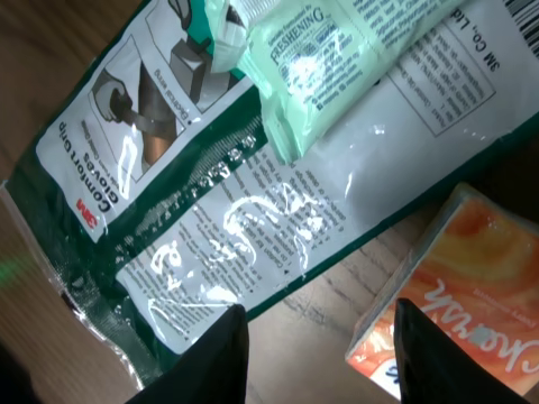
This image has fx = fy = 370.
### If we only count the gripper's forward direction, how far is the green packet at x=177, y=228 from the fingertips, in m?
0.068 m.

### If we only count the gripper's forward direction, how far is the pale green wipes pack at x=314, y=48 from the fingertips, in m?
0.039 m.

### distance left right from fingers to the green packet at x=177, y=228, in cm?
Left: 6.0 cm.

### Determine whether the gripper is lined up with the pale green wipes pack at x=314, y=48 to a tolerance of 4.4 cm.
No.

